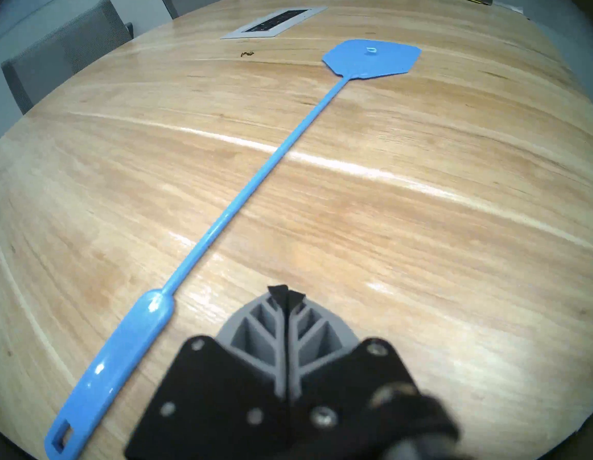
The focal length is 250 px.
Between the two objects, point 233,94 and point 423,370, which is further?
point 233,94

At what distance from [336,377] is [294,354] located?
0.017 meters

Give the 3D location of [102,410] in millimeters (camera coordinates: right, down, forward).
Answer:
(-90, 85, 93)

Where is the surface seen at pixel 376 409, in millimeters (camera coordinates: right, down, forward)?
(19, 41, 53)

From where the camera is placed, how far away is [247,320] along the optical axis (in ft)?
0.305

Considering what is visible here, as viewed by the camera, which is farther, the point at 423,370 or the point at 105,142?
the point at 105,142

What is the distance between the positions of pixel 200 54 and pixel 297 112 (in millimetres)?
288

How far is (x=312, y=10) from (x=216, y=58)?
303 mm

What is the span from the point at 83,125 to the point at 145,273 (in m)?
0.295

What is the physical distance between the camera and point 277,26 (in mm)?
416

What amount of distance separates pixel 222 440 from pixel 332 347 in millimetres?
50

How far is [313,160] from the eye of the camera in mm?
179

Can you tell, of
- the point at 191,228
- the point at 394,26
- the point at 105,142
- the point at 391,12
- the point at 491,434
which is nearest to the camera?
the point at 491,434

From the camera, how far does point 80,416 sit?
0.290 ft

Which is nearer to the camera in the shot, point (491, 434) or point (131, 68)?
point (491, 434)

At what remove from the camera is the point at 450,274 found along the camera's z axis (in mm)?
120

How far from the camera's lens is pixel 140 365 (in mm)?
109

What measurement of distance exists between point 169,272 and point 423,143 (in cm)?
19.4

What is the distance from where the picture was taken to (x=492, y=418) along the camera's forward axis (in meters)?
0.081

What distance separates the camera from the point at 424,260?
0.126 metres

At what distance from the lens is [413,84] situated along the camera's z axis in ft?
0.764

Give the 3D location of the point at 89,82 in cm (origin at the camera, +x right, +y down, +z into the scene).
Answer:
(-43.0, -30.9, 42.1)

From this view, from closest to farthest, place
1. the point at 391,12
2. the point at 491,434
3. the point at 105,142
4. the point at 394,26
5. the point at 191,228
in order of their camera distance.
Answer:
the point at 491,434 → the point at 191,228 → the point at 105,142 → the point at 394,26 → the point at 391,12
